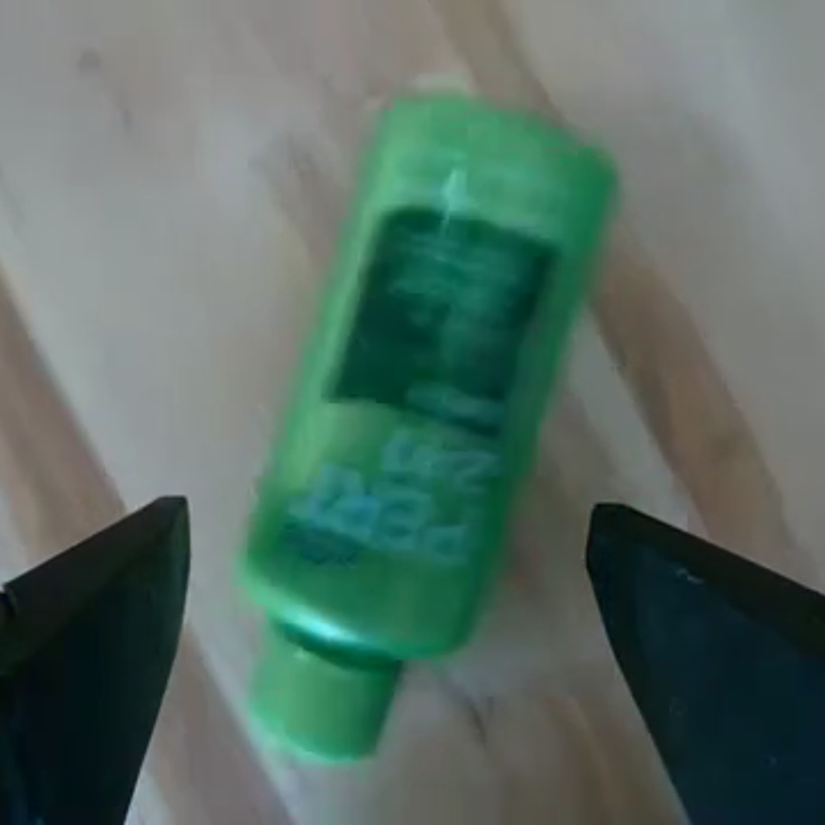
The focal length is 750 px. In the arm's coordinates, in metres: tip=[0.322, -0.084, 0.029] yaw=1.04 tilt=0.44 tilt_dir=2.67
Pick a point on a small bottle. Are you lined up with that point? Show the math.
Small bottle: at (425, 393)
Going straight down, the gripper lands at: (393, 548)
Offset right in the image ≈ 0.003 m
Offset up in the image ≈ 0.022 m
Image right, in the arm's axes = (cos(yaw), sin(yaw)) = (cos(1.04), sin(1.04)) = (0.506, 0.862)
Image up, in the arm's axes = (-sin(yaw), cos(yaw)) = (-0.862, 0.506)
Move = offset right × image right + offset up × image up = 0.003 × (0.506, 0.862) + 0.022 × (-0.862, 0.506) = (-0.017, 0.014) m
Target = tip + move = (0.322, -0.084) + (-0.017, 0.014) = (0.305, -0.070) m
Distance to move = √((-0.017)² + 0.014²) = 0.022 m
Lined up (within 0.02 m)? 0.022 ≥ 0.02, so no
